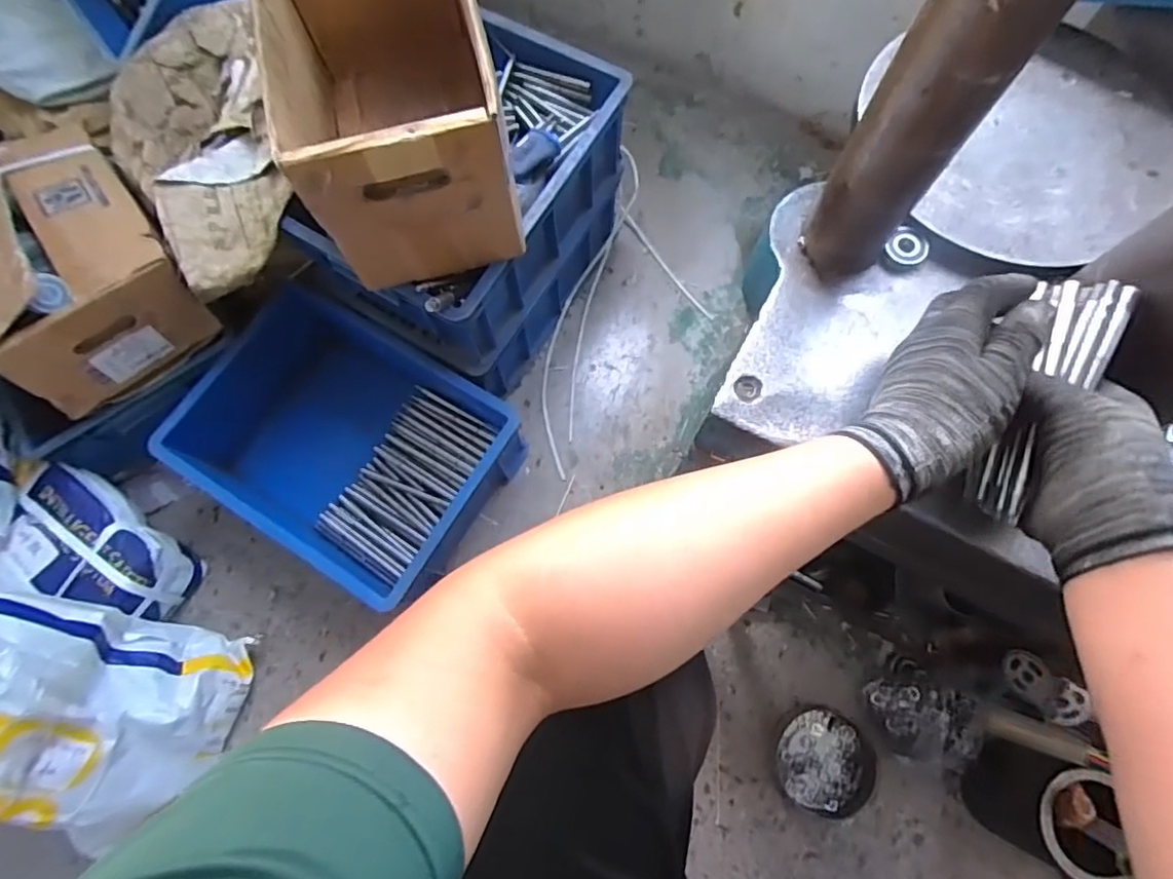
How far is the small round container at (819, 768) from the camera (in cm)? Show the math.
Edges: (825, 706), (825, 817)
True size ≈ 14.3 cm
Size in pixels = 817 - 706 = 111 px
Focal length ≈ 600 px
Distance = focal length * true size / size in pixels = 600 * 14.3 / 111 = 77.3 cm
